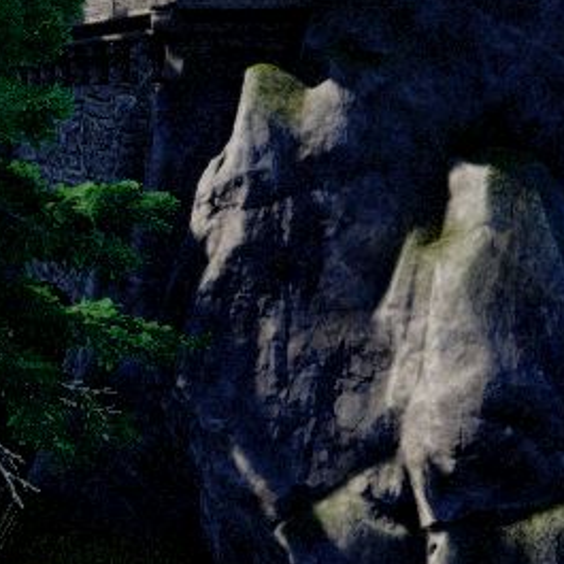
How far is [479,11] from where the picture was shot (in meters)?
10.8

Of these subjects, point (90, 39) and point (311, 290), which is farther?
point (90, 39)

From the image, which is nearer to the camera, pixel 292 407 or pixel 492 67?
pixel 292 407

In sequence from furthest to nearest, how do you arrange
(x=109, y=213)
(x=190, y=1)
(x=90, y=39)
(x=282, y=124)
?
(x=90, y=39)
(x=190, y=1)
(x=282, y=124)
(x=109, y=213)

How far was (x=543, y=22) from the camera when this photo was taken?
10.7 metres

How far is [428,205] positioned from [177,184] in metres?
4.69

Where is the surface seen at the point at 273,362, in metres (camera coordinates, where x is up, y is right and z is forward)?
(-1.01, -0.10, 9.61)

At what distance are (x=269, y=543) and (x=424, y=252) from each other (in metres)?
4.13

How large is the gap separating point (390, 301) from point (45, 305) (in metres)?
4.37

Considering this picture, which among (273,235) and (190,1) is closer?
(273,235)

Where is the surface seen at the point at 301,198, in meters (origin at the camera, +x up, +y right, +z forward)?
(1.24, 0.29, 9.86)

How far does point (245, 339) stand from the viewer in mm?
9846

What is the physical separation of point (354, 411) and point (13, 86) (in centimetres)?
570

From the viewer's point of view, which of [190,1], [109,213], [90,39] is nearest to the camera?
[109,213]

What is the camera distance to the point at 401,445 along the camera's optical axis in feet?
29.6

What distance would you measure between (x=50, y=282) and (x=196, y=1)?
10.2 metres

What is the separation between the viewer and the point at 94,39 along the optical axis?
14172 mm

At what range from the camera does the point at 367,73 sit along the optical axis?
10046 mm

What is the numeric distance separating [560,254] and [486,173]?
1.41 metres

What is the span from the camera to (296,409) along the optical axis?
9416mm

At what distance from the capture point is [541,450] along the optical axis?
8.25 metres

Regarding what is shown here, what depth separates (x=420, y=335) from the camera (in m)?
9.06

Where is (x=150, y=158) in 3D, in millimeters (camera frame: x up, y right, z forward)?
(2316, -2426, 12484)
